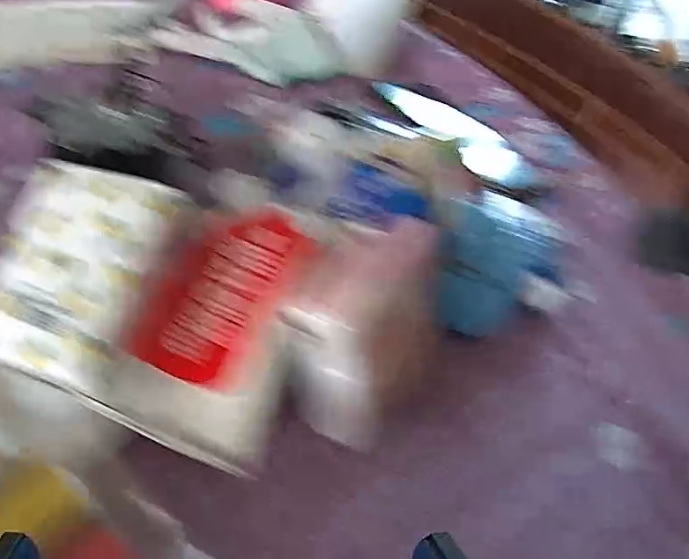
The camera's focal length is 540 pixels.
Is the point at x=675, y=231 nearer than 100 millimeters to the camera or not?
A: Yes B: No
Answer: B
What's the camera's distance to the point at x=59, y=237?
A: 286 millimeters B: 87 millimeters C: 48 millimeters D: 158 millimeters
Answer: D
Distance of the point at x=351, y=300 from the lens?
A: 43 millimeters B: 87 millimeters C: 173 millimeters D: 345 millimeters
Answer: C
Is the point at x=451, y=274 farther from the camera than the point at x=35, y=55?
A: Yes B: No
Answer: B
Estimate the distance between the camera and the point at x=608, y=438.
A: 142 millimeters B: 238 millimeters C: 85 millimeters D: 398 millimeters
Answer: B
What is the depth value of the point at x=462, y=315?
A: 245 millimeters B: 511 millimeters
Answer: A
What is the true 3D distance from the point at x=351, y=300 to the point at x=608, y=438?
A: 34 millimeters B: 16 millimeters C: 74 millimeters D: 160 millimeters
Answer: D
